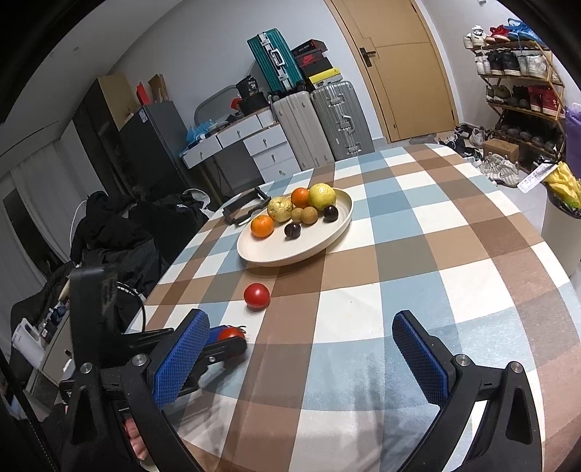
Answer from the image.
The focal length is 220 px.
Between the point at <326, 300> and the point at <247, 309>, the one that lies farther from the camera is the point at <247, 309>.
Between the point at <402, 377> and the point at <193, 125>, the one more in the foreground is the point at <402, 377>.
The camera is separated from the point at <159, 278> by 26.8 in.
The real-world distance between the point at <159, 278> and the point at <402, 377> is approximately 31.5 in.
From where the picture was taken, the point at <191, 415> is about 6.5 in away.
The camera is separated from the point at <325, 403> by 5.8 in.
